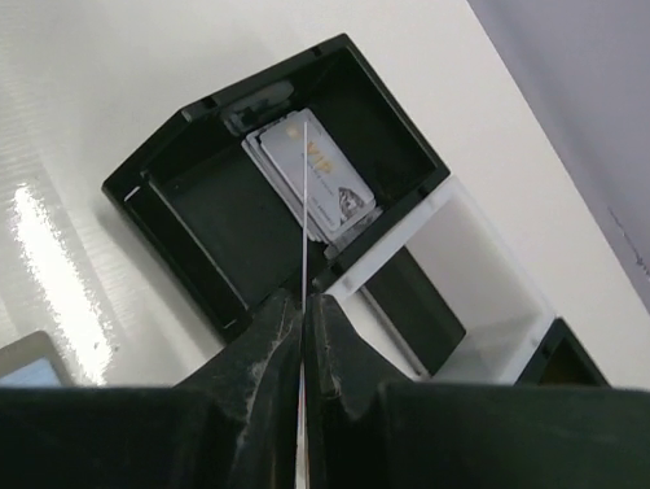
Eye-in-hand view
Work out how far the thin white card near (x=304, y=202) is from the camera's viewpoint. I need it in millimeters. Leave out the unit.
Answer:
356
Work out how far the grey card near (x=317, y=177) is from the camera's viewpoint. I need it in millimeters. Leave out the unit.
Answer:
370
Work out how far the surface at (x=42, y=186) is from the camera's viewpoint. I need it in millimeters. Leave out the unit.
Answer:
283
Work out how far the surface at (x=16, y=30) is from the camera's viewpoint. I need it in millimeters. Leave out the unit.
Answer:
301
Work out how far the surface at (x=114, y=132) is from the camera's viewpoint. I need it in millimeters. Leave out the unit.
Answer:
315
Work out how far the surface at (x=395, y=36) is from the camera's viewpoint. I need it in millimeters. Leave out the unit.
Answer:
480
